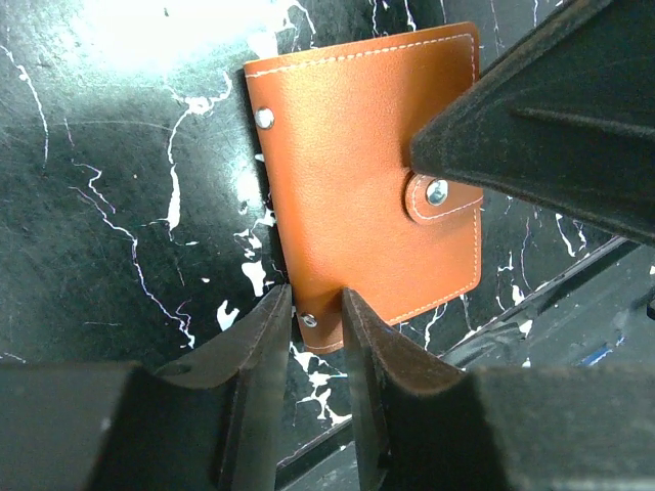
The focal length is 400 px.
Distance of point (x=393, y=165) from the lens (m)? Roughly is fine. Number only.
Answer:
0.14
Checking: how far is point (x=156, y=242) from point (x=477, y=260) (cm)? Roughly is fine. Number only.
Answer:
13
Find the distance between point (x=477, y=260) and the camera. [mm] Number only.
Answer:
169
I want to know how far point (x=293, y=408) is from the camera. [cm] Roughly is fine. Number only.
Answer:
17
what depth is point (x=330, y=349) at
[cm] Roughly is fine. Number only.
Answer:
16
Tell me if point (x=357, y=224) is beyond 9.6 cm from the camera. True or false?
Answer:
True
